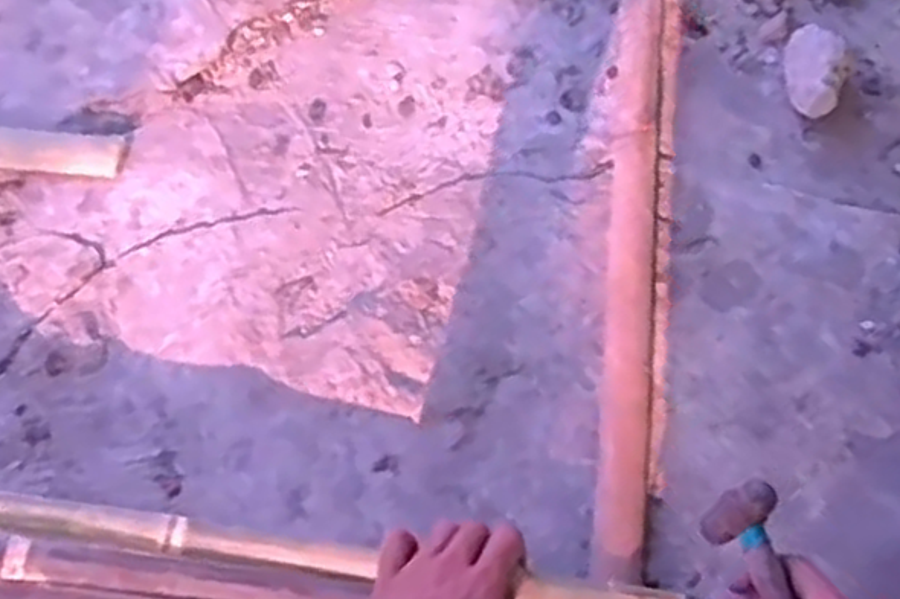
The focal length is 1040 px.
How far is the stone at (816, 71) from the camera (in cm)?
86.8
